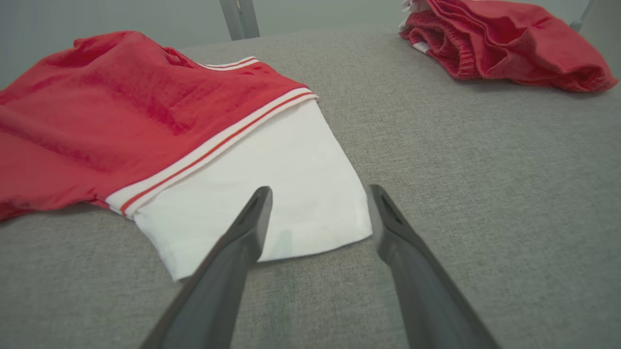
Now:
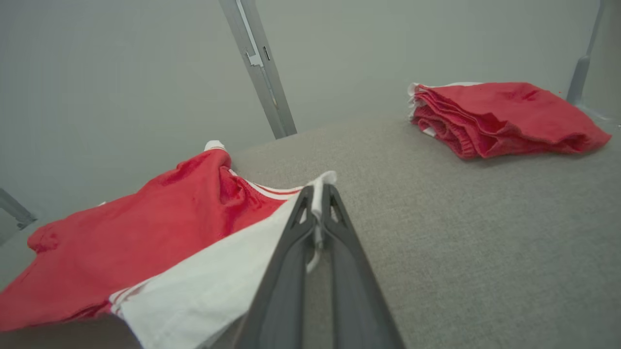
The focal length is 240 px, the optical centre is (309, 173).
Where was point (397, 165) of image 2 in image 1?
[377, 77]
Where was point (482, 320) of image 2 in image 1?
[459, 261]
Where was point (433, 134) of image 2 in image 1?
[424, 49]
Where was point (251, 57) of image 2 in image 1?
out of view
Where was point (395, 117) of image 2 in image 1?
[382, 29]
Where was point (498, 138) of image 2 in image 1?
[507, 52]
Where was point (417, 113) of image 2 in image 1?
[411, 21]
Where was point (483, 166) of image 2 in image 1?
[478, 90]
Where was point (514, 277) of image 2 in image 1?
[503, 214]
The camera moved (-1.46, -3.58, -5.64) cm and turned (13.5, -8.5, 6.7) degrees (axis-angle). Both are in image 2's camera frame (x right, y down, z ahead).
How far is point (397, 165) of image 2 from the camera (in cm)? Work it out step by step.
In image 1: (377, 77)
Lens distortion: small
With the camera's turn undone = (377, 77) rotated by (-13.5, 8.5, -6.7) degrees = (403, 126)
Disparity in y = 126 - 165 = -39 px
Pixels from centre = 126 - 173 = -47 px
Depth = (focal length * move down - pixels from centre * move ahead) / disparity = (240 * (-3.58) - (-47) * (-5.64)) / (-39) = (-859.2 - 265.08) / (-39) = -1124.28 / (-39) = 28.8 cm
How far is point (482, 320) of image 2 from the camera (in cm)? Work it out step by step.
In image 1: (459, 261)
Lens distortion: small
With the camera's turn undone = (459, 261) rotated by (-13.5, 8.5, -6.7) degrees = (555, 323)
Disparity in x = 555 - 482 = 73 px
Pixels from centre = 555 - 309 = 246 px
Depth = (focal length * move right - pixels from centre * move ahead) / disparity = (240 * (-1.46) - 246 * (-5.64)) / 73 = (-350.4 - (-1387.44)) / 73 = 1037.04 / 73 = 14.2 cm
